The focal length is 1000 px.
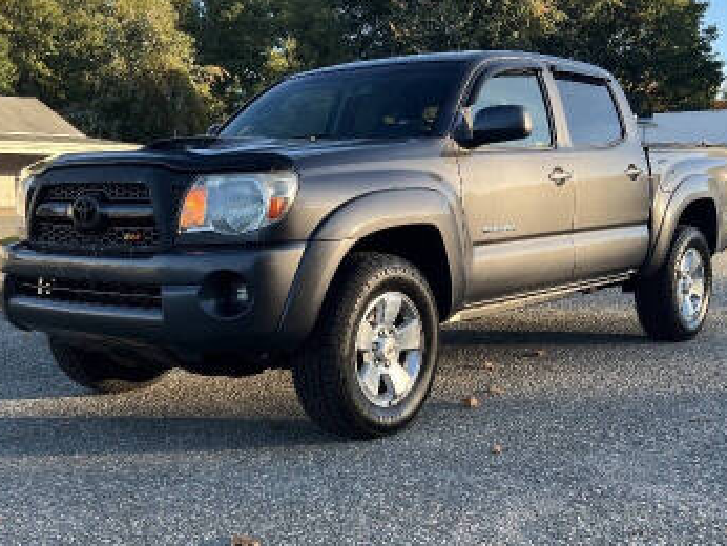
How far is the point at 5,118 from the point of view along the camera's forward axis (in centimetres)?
4405

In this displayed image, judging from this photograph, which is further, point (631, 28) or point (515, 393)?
point (631, 28)

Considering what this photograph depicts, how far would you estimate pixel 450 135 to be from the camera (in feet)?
17.1

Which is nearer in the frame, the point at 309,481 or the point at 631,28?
the point at 309,481

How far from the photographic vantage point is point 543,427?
497 cm

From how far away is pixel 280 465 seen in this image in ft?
14.3

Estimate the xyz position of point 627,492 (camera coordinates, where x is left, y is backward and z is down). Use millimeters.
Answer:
(-1047, -3969, 872)

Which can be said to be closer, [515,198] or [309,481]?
[309,481]

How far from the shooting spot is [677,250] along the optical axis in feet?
23.1

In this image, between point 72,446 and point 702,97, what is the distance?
50.5 meters

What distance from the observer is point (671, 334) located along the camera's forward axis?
7254 millimetres

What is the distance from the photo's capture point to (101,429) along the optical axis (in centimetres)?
499

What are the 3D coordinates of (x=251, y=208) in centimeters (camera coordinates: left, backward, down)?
(48, -430, -28)

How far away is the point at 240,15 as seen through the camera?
59384 millimetres

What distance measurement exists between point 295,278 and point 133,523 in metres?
1.25

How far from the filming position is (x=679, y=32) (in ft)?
152

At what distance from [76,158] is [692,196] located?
444 cm

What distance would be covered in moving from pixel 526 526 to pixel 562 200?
8.85 feet

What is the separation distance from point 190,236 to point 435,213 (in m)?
1.25

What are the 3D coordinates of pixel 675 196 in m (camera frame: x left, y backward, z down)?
(-2.18, -7.01, -0.54)

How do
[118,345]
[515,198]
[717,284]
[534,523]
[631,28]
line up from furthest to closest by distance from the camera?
[631,28] → [717,284] → [515,198] → [118,345] → [534,523]

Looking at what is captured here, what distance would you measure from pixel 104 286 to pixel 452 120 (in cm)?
200

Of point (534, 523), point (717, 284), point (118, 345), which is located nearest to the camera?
point (534, 523)
